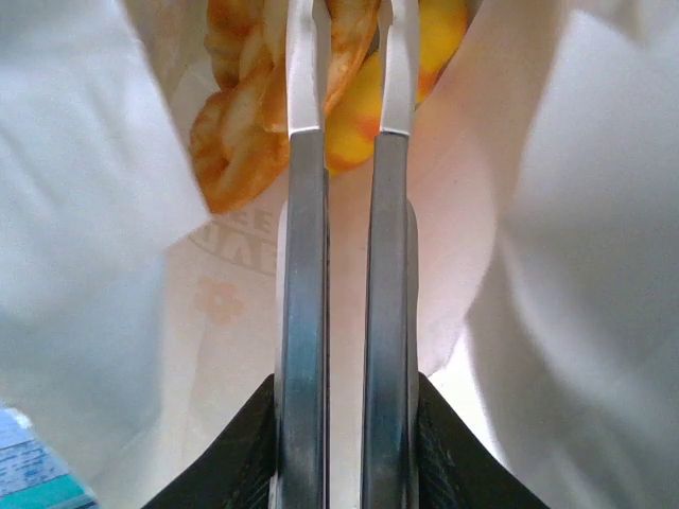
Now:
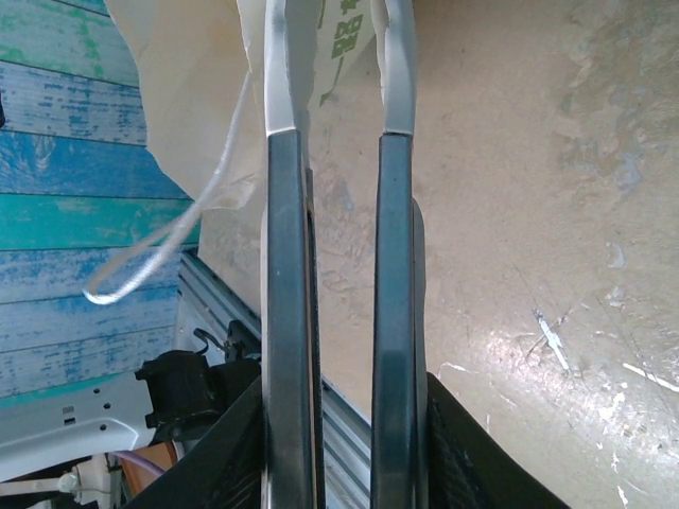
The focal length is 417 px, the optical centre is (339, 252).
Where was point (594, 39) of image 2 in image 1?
out of view
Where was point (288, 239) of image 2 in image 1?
moved
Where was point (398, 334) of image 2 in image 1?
moved
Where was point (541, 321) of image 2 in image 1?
out of view
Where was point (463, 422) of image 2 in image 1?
on the gripper
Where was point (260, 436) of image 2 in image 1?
on the gripper
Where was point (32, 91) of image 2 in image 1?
out of view
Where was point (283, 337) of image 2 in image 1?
moved
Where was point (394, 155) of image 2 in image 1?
moved
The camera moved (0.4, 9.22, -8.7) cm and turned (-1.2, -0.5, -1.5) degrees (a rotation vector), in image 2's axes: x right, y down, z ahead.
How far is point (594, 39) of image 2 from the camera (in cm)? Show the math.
Same point in image 1: out of view, so can't triangulate
Estimated depth: about 22.6 cm
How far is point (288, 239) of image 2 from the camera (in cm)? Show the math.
Same point in image 1: it moved, so can't triangulate
Estimated depth: about 8.0 cm
